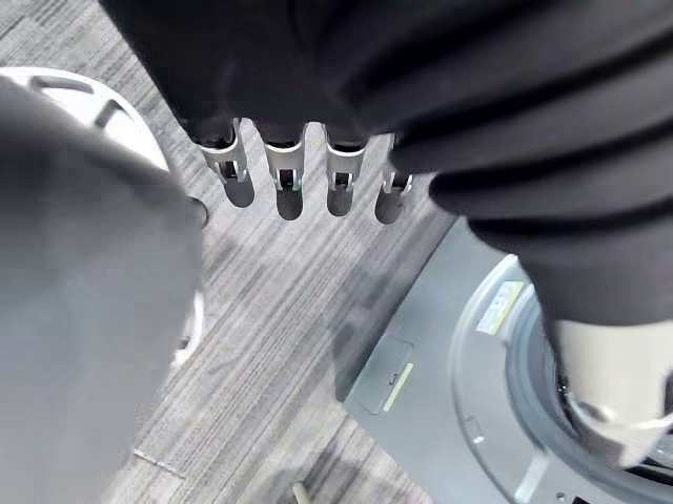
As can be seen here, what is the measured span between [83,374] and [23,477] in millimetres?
26

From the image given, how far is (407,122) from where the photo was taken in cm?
6.3

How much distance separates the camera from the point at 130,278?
9.5cm

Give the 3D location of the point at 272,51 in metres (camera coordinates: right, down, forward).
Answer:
(-0.015, -0.043, 0.065)

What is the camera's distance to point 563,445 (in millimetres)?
320

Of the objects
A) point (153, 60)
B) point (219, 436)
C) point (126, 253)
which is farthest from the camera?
point (219, 436)

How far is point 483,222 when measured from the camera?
71 mm

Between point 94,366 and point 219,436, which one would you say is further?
point 219,436

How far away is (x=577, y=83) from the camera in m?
0.042

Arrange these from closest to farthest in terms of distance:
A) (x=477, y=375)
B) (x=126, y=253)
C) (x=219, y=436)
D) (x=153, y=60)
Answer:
(x=153, y=60) < (x=126, y=253) < (x=477, y=375) < (x=219, y=436)

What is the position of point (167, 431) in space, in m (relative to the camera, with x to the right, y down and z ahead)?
(-0.303, 0.288, 0.542)

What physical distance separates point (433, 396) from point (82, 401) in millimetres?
475

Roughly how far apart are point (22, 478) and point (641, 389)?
0.157 metres

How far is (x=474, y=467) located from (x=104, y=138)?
0.458m

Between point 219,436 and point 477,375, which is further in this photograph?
point 219,436

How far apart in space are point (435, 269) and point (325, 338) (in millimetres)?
270

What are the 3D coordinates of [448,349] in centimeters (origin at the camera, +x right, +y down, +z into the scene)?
(16.4, 13.9, 50.8)

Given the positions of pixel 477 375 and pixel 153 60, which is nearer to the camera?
pixel 153 60

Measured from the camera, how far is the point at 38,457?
0.078 meters

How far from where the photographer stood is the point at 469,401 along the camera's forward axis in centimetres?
42.8

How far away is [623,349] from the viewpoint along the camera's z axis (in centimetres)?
6.8

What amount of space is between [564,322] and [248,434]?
0.648 m

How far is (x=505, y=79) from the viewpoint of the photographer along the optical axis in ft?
0.152
